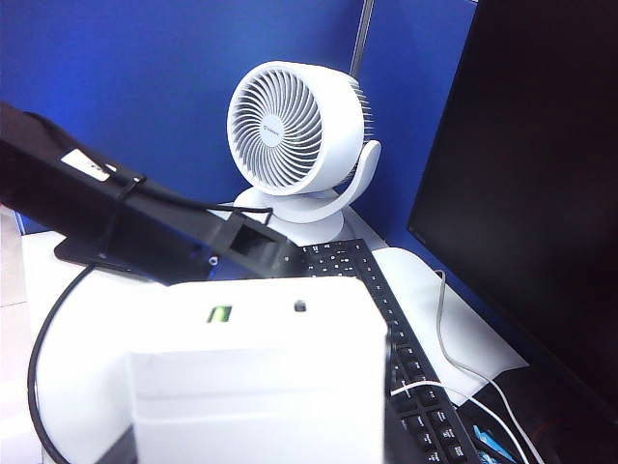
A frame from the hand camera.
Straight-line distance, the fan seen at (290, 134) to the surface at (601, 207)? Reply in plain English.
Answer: About 39.8 cm.
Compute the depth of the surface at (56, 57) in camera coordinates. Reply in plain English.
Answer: I'd estimate 60.4 cm.
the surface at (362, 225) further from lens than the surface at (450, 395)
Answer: yes
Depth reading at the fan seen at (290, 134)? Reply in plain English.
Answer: The fan seen at (290, 134) sits about 63.0 cm away.
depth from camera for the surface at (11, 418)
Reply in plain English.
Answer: Its depth is about 116.2 cm.
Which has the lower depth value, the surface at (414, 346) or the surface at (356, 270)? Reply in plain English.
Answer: the surface at (414, 346)
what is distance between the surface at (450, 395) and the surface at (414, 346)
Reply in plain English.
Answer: 7.4 cm
